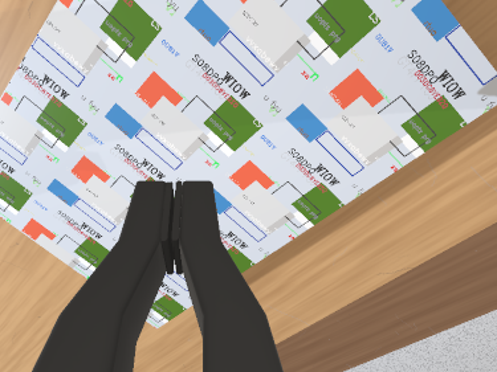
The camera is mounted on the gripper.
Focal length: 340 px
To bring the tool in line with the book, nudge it right.
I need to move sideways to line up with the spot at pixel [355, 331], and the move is 5 inches to the right.
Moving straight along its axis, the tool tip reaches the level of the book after 3 inches.
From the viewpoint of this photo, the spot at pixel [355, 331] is 10 inches away.
